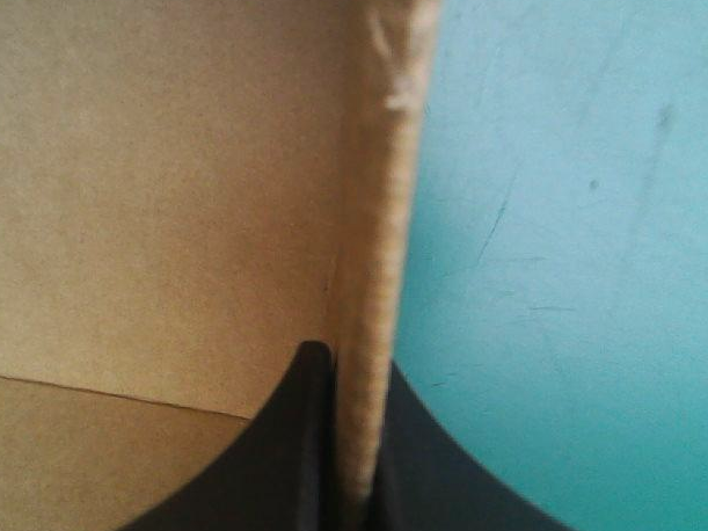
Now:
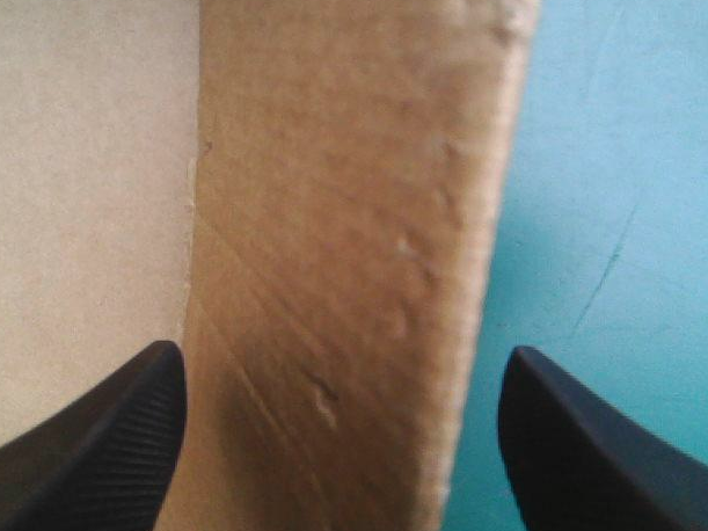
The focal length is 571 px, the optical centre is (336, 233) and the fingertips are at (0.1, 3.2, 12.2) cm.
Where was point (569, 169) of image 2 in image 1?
[471, 151]
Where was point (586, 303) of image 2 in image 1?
[485, 241]
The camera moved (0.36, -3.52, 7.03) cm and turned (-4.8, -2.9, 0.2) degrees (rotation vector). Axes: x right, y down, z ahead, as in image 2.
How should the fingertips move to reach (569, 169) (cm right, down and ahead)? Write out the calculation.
In image 1: (471, 151)
Lens distortion: small
Corrected for the turn = (471, 151) rotated by (4.8, 2.9, -0.2) degrees = (504, 99)
Shift in y = 99 - 169 = -70 px
Pixels from centre = 99 - 233 = -134 px
Depth = (focal length * move down - pixels from centre * move ahead) / shift = (571 * (-3.52) - (-134) * 7.03) / (-70) = (-2009.92 - (-942.02)) / (-70) = -1067.9 / (-70) = 15.3 cm
Right of the camera = (x - centre x) * depth / focal length = (569 - 336) * 15.3 / 571 = 6.2 cm
Down from the camera = (y - centre y) * depth / focal length = (169 - 233) * 15.3 / 571 = -1.7 cm
From the fingertips = (right, down, depth) - fingertips = (6.2, -1.7, 15.3) - (0.1, 3.2, 12.2) = (6.1, -4.9, 3.1) cm
Is that point where the fingertips would close? no
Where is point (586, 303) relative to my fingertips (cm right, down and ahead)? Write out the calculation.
In image 1: (485, 241)
Lens distortion: small
Corrected for the turn = (485, 241) rotated by (4.8, 2.9, -0.2) degrees = (517, 192)
Shift in y = 192 - 303 = -111 px
Pixels from centre = 192 - 233 = -41 px
Depth = (focal length * move down - pixels from centre * move ahead) / shift = (571 * (-3.52) - (-41) * 7.03) / (-111) = (-2009.92 - (-288.23)) / (-111) = -1721.69 / (-111) = 15.5 cm
Right of the camera = (x - centre x) * depth / focal length = (586 - 336) * 15.5 / 571 = 6.8 cm
Down from the camera = (y - centre y) * depth / focal length = (303 - 233) * 15.5 / 571 = 1.9 cm
From the fingertips = (right, down, depth) - fingertips = (6.8, 1.9, 15.5) - (0.1, 3.2, 12.2) = (6.7, -1.3, 3.3) cm
Is that point where the fingertips would close? no
